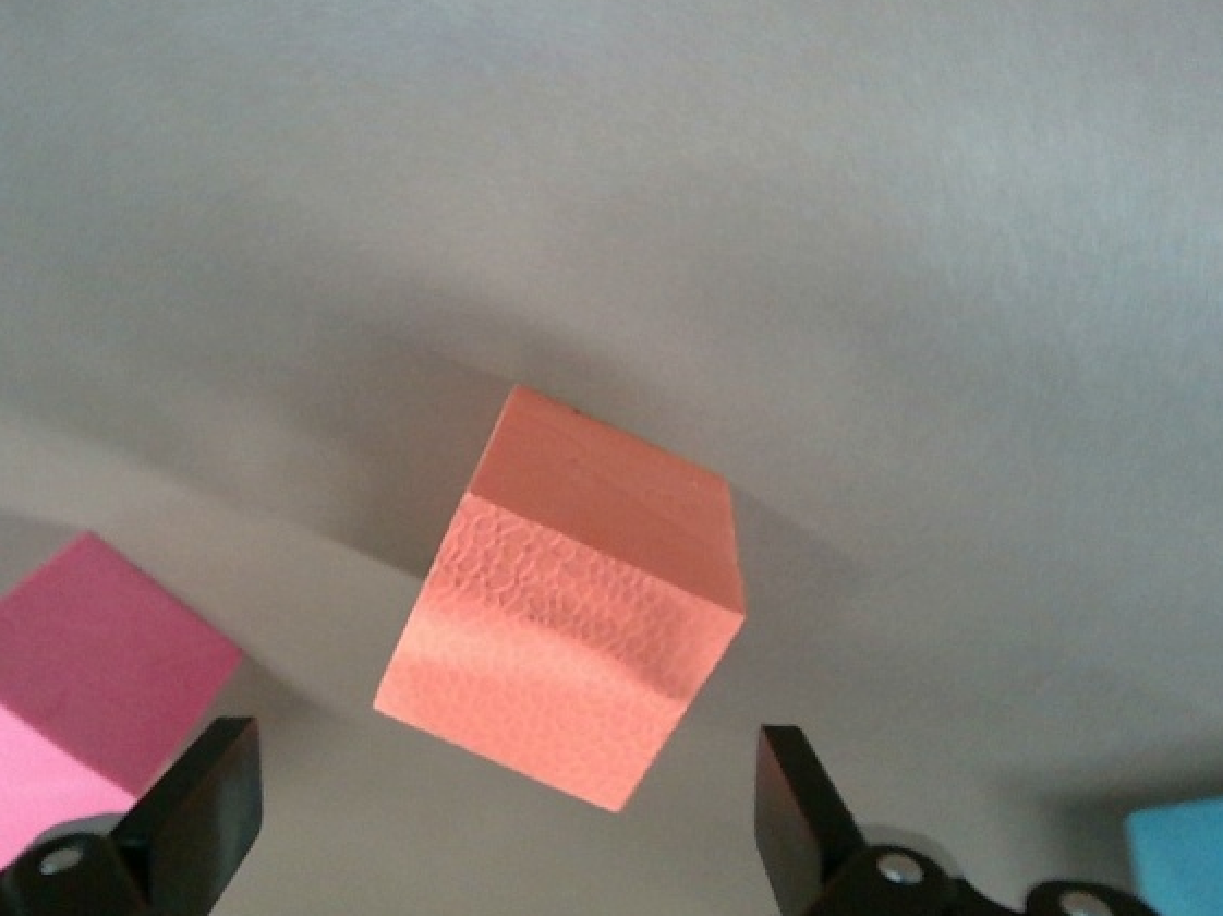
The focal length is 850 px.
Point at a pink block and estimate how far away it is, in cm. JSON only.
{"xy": [578, 611], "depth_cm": 16.5}
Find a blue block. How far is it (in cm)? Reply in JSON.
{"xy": [1193, 851], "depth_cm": 22.9}
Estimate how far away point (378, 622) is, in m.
0.250
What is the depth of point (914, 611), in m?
0.227
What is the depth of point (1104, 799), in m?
0.243
